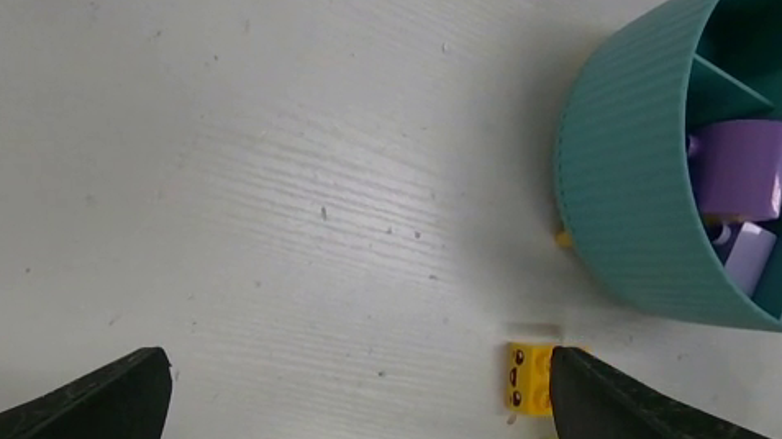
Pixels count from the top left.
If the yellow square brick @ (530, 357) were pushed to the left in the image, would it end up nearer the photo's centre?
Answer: Yes
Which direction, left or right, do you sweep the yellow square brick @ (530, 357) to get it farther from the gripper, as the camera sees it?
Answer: Right
